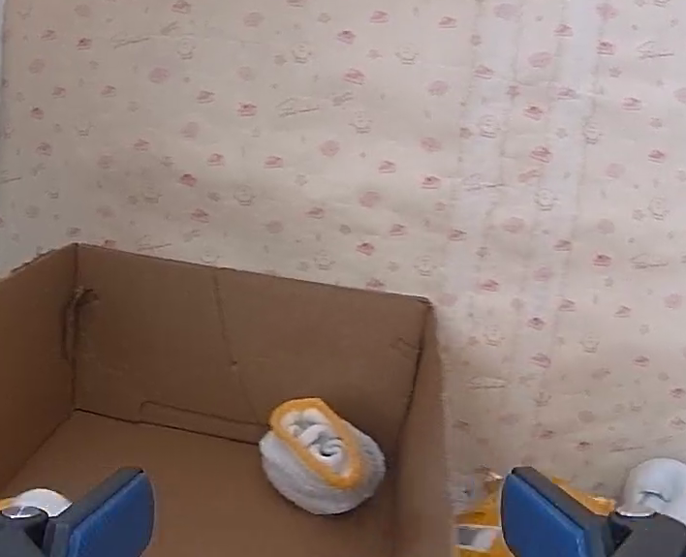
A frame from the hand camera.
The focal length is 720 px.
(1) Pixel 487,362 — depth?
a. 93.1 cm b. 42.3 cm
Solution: b. 42.3 cm
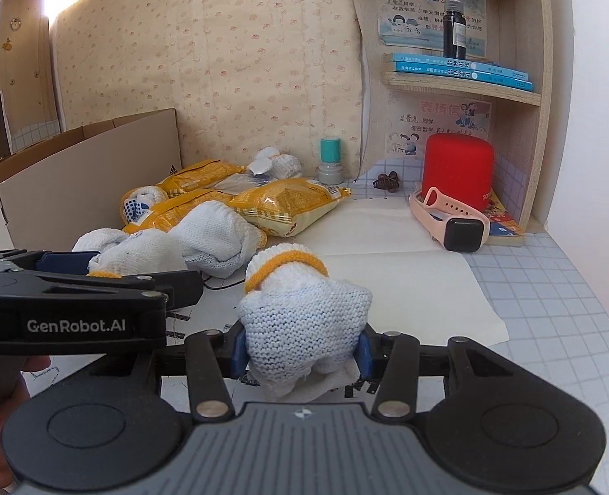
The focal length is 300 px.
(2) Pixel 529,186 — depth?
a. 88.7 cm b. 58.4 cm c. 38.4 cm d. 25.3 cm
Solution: d. 25.3 cm
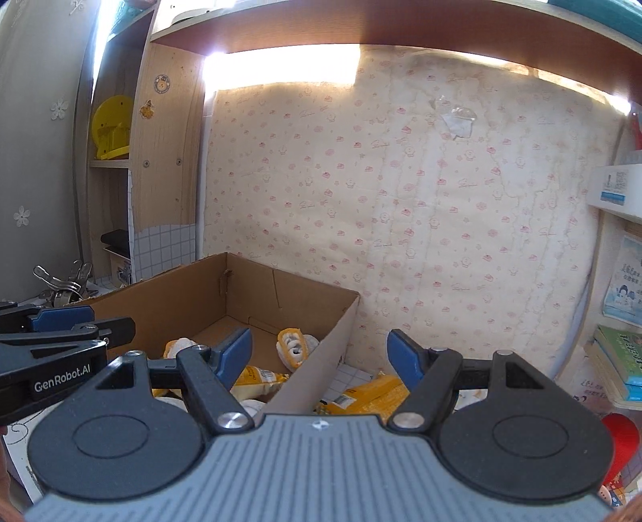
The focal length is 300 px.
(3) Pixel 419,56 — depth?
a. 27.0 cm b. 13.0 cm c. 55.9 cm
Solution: a. 27.0 cm
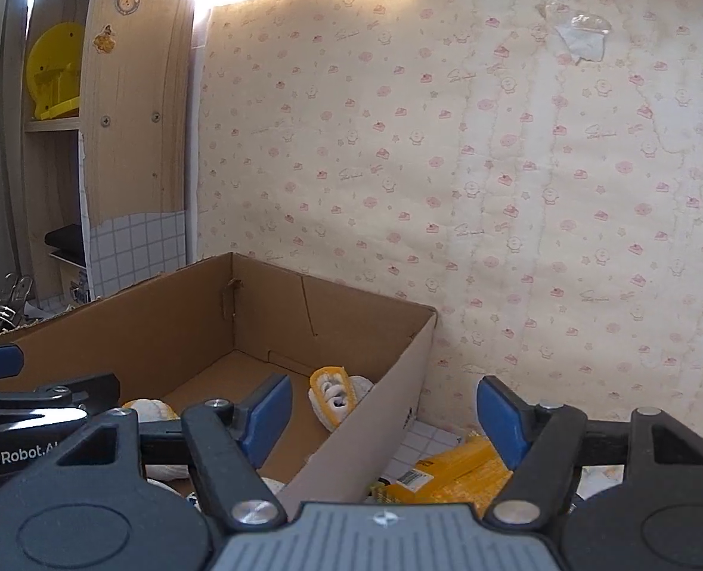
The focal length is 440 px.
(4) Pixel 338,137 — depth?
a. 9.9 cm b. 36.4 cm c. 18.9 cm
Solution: b. 36.4 cm
